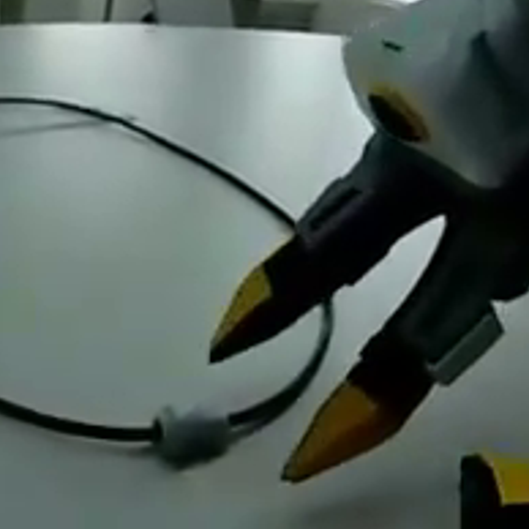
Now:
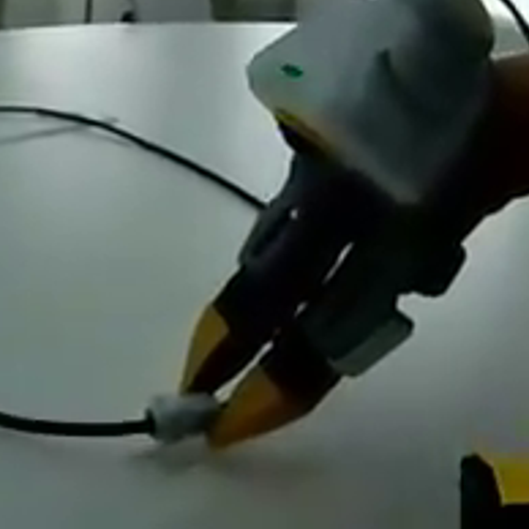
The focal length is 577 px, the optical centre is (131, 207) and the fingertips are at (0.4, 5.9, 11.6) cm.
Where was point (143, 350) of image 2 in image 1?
[163, 350]
